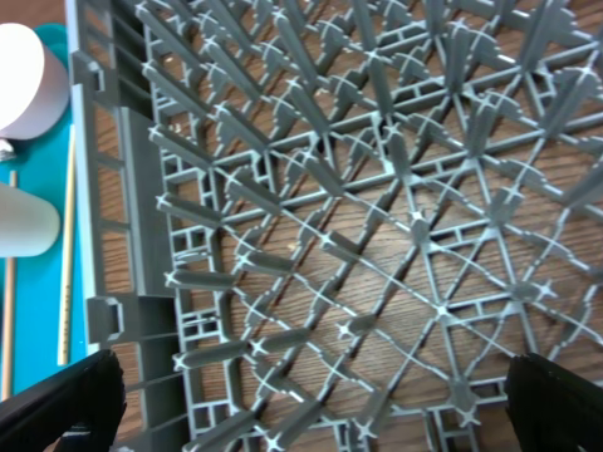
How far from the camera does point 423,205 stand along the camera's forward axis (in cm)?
31.0

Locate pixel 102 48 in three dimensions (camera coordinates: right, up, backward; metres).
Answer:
(-0.178, 0.159, -0.367)

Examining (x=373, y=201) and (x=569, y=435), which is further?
(x=373, y=201)

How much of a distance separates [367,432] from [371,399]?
47 millimetres

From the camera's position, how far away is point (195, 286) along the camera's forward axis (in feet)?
0.938

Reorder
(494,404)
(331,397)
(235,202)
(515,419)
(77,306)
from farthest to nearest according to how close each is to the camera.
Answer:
(77,306) > (235,202) > (331,397) > (494,404) > (515,419)

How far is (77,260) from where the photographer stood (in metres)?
0.403

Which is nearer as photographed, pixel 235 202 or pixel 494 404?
pixel 494 404

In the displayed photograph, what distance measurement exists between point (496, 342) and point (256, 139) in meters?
0.230

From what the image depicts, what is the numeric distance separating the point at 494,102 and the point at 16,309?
476 millimetres

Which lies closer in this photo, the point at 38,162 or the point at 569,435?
the point at 569,435

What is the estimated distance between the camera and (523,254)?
11.11 inches

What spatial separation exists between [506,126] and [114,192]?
36.0cm

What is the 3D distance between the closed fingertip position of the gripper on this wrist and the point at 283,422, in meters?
0.177

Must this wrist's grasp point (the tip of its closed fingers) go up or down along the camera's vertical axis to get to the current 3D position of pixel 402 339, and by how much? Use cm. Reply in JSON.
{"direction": "down", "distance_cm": 5.0}

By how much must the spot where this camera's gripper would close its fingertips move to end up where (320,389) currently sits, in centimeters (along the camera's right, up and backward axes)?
(1.2, -9.1, -21.7)

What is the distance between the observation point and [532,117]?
29.6 cm

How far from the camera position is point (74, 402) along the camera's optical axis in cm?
7.8

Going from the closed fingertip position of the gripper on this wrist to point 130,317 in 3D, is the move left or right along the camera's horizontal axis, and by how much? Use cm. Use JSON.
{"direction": "left", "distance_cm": 12.6}

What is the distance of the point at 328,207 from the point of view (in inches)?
12.88

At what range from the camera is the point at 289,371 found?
1.060ft

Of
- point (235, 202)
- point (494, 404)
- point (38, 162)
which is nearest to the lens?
point (494, 404)

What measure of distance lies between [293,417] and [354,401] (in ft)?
0.210

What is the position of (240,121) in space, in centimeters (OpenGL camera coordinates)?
(-4.3, 7.5, -29.1)

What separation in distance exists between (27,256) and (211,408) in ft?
0.851

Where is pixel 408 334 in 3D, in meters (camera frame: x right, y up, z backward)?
(0.079, -0.080, -0.299)

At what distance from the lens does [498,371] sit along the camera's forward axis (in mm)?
272
